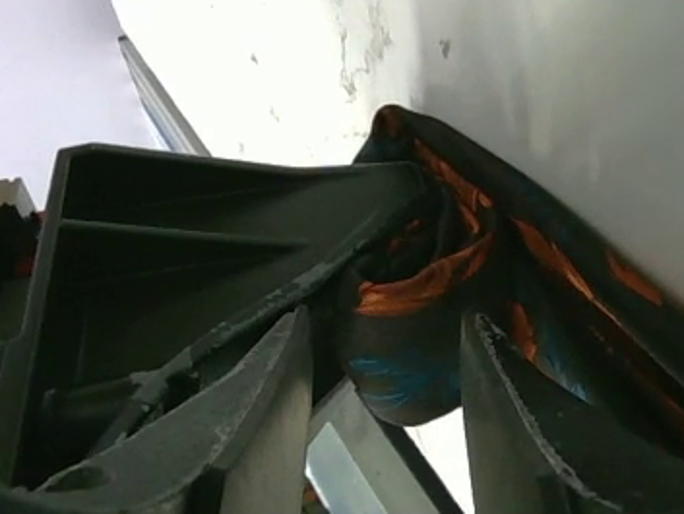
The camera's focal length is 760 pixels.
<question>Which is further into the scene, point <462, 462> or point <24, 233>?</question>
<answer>Point <462, 462>.</answer>
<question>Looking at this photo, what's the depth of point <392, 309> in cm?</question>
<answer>15.3 centimeters.</answer>
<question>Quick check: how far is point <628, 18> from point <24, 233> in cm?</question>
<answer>12.4 centimeters.</answer>
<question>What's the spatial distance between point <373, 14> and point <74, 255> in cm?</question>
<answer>8.9 centimeters.</answer>
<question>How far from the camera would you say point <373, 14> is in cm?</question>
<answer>18.2 centimeters.</answer>
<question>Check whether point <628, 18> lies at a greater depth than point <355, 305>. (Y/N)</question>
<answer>N.</answer>
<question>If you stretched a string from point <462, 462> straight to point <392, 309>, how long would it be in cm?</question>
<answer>16.4 centimeters.</answer>
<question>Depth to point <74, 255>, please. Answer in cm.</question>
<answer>15.0 centimeters.</answer>
